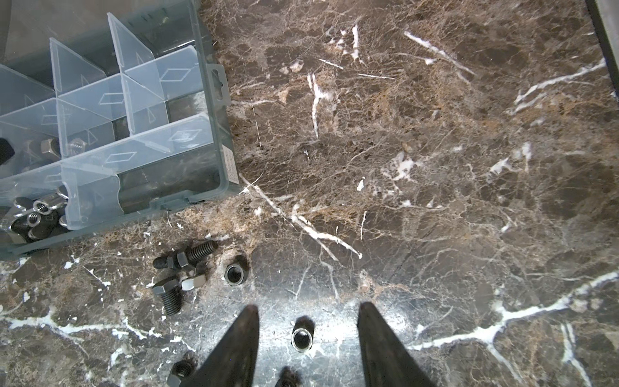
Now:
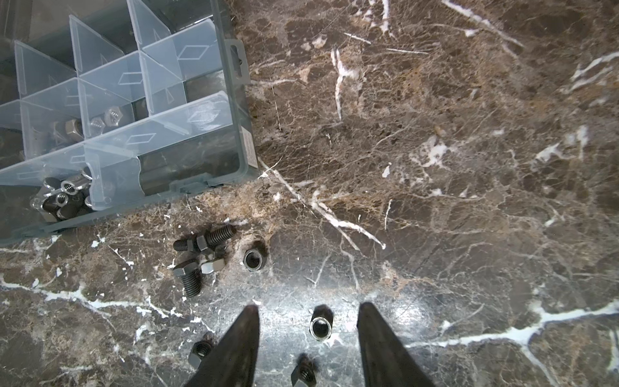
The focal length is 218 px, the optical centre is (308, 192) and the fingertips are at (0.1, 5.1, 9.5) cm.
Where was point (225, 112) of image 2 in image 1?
[206, 131]
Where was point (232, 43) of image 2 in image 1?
[213, 67]
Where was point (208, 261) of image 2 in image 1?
[189, 277]
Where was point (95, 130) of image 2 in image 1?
[74, 150]
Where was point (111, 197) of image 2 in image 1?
[88, 216]
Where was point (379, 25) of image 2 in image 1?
[350, 53]
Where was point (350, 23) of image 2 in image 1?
[324, 50]
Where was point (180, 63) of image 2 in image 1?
[162, 84]
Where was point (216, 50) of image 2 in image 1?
[198, 73]
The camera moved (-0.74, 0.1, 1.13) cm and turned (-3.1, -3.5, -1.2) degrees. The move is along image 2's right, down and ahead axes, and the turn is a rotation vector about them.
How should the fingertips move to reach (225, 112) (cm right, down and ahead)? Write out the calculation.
In image 1: (206, 131)
Lens distortion: small
With the camera's turn undone = (206, 131) rotated by (3.1, 3.5, 1.2) degrees = (222, 118)
Shift in y = 118 - 112 = 6 px, too small to triangulate
Estimated depth: about 21.2 cm
Right of the camera: about -8.1 cm
Down from the camera: about -7.2 cm
Offset = (right, down, depth) - fingertips = (-8.1, -7.2, 21.2) - (0.1, 5.1, 9.5) = (-8.2, -12.3, 11.7) cm
Would closing now pinch that exact spot? no
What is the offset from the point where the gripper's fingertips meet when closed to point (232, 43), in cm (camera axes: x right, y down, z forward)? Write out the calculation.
In image 1: (213, 67)
Lens distortion: small
With the camera's turn undone = (213, 67) rotated by (3.1, 3.5, 1.2) degrees = (228, 52)
Shift in y = 52 - 43 = 9 px, too small to triangulate
Estimated depth: about 20.0 cm
Right of the camera: about -7.0 cm
Down from the camera: about -12.8 cm
Offset = (right, down, depth) - fingertips = (-7.0, -12.8, 20.0) - (0.1, 5.1, 9.5) = (-7.1, -17.9, 10.5) cm
Would closing now pinch that exact spot? no
